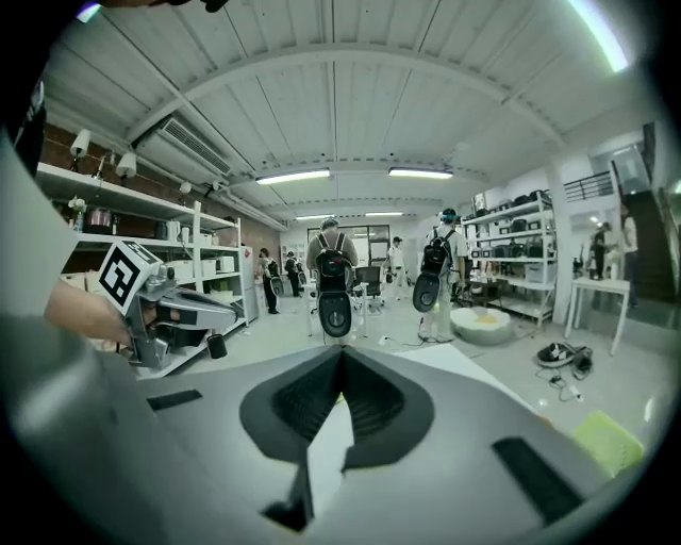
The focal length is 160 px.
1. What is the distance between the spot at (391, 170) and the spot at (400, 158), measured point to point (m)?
~0.503 metres
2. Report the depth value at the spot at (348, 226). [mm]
~4875 millimetres
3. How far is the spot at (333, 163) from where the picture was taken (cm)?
~254.2 centimetres
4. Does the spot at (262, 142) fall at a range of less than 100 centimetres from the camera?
no
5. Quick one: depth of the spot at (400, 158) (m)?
~2.440 metres
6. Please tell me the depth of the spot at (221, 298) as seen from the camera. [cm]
~202.9 centimetres
